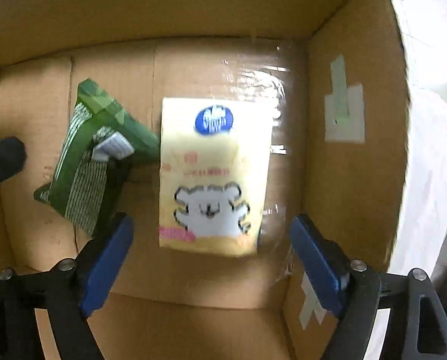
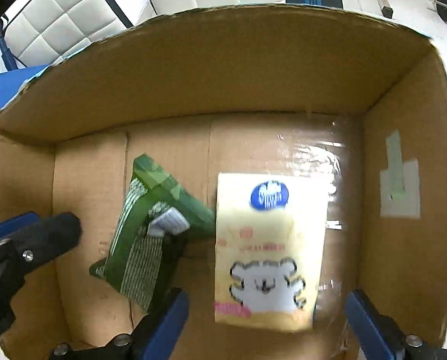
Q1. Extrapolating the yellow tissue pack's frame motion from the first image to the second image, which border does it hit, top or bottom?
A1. Bottom.

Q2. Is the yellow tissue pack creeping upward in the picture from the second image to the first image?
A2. Yes.

